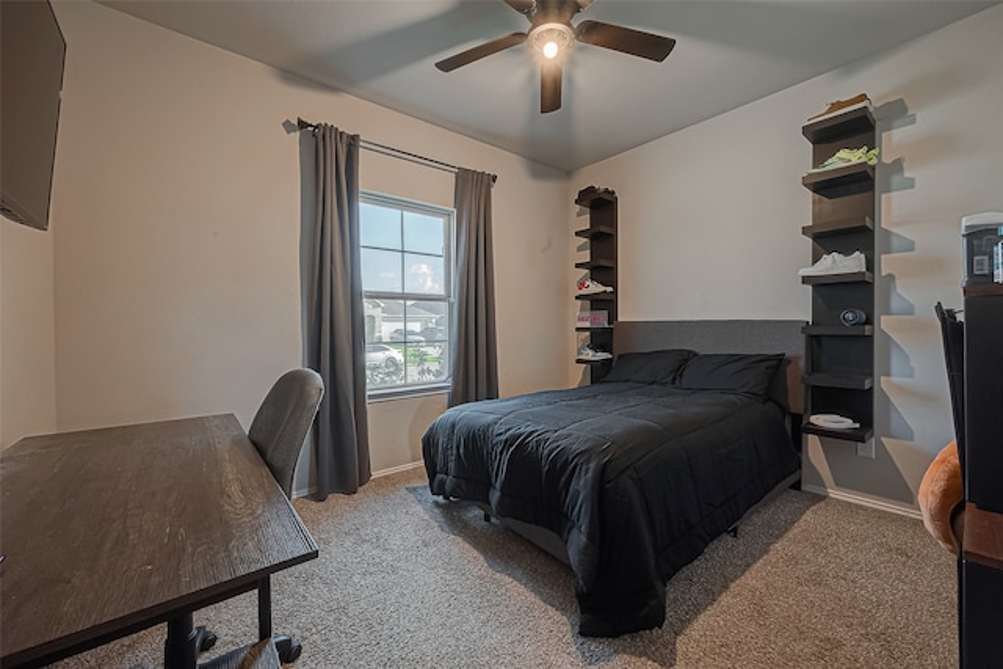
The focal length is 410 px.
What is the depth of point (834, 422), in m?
2.488
